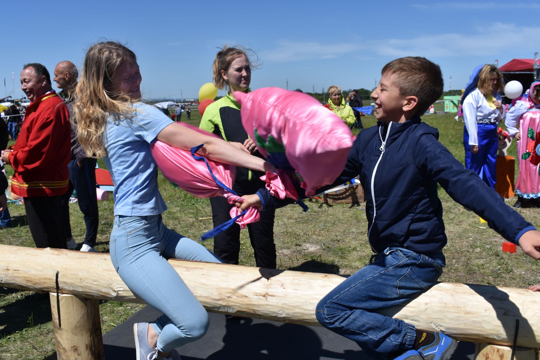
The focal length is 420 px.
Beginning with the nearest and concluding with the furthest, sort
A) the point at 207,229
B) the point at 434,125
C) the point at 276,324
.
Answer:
1. the point at 276,324
2. the point at 207,229
3. the point at 434,125

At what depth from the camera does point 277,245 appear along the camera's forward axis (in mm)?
5305

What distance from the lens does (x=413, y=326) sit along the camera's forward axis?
2006mm

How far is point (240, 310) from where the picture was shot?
7.51ft

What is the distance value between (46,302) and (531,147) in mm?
6425

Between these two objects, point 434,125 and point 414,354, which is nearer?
point 414,354

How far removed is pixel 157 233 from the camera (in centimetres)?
222

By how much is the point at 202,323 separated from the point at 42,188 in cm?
244

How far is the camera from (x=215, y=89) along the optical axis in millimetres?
5664

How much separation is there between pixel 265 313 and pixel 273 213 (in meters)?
1.23

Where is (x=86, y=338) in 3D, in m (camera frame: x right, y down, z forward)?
(-1.13, 0.98, 2.60)

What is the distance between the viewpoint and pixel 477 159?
6070mm

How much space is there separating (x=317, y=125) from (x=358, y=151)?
60cm

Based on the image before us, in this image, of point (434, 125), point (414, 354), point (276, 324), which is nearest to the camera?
point (414, 354)

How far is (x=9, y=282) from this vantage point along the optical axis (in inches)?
108

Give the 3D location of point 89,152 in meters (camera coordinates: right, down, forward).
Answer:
(-0.90, -0.14, 2.10)

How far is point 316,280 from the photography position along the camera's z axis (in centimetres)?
221

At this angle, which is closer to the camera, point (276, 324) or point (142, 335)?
point (142, 335)

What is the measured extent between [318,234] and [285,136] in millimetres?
4077

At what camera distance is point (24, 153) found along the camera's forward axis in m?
3.64

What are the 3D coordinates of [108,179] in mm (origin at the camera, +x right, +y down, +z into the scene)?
(-3077, -13, 8047)

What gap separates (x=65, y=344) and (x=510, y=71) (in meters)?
24.9

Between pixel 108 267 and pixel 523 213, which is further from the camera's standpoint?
pixel 523 213
